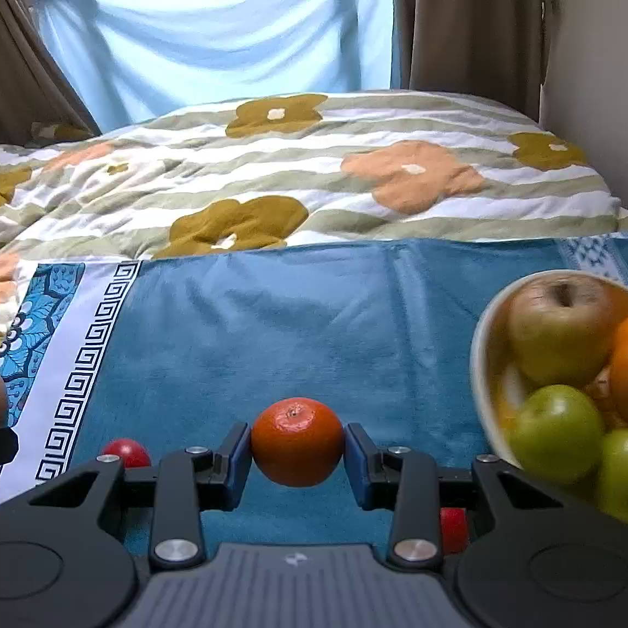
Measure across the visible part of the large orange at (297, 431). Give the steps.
True span ≈ 3.0 cm
Opposite edges: (297, 397), (297, 486)
Apparent span = 486 − 397 = 89 px
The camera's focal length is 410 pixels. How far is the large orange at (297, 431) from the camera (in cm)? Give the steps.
Distance = focal length × true span ÷ apparent span = 410 × 3.0 ÷ 89 = 13.8 cm
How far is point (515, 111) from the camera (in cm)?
100.5
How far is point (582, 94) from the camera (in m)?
0.82
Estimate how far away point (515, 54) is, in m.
0.99
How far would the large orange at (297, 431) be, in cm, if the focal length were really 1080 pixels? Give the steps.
Distance = focal length × true span ÷ apparent span = 1080 × 3.0 ÷ 89 = 36.4 cm
